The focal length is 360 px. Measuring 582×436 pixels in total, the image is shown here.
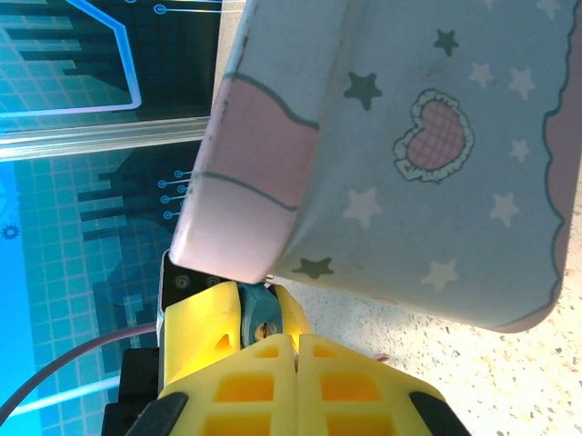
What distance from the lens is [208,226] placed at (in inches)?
2.61

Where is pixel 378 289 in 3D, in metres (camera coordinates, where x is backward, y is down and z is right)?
(-0.078, 0.015, 0.019)

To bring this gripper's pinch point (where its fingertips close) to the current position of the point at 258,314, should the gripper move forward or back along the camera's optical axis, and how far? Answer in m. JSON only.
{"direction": "forward", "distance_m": 0.025}

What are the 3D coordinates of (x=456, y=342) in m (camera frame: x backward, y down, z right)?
(-0.175, 0.060, 0.081)

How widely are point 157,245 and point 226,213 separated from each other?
2.449 ft

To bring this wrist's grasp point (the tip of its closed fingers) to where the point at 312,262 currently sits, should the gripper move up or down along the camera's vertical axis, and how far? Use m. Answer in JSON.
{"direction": "up", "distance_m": 0.026}

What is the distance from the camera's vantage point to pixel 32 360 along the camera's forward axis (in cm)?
64.5

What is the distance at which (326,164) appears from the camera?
0.069 meters

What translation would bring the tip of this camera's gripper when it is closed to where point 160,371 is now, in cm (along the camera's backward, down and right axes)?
(-3.4, 2.0, -4.9)

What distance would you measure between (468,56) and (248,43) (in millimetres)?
47

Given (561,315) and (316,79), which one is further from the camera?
(561,315)

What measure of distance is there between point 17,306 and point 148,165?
0.370 metres

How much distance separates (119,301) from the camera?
0.710 meters

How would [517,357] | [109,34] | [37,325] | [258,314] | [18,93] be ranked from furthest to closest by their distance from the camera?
1. [37,325]
2. [18,93]
3. [109,34]
4. [517,357]
5. [258,314]

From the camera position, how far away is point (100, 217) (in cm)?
74.1

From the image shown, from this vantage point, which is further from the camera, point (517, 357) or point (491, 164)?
point (517, 357)

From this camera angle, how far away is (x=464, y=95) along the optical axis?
74 millimetres

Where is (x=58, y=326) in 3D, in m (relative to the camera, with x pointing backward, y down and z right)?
(-0.670, 0.200, -0.444)

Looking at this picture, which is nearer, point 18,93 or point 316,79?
point 316,79

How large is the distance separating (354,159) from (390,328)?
0.188m

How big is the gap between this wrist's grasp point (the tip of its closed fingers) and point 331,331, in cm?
25.0

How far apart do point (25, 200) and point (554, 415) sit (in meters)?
0.869

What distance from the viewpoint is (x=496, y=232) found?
7.5 centimetres

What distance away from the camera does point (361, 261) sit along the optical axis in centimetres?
7.3

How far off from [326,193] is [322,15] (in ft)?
0.107

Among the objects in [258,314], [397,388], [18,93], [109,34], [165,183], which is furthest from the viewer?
[165,183]

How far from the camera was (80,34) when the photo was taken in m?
0.529
